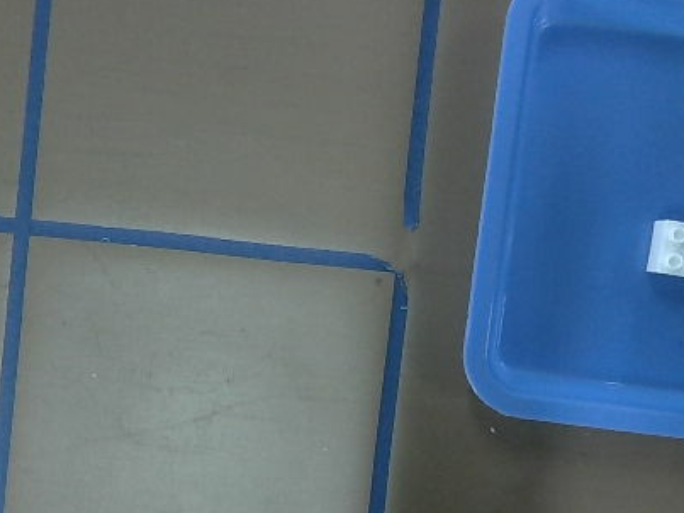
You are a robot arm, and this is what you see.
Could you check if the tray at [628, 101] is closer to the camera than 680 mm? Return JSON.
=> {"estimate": true}
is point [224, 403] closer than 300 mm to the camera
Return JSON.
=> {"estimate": false}
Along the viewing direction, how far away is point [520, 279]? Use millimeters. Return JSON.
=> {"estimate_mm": 486}
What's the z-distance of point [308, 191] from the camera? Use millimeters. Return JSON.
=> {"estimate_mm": 494}
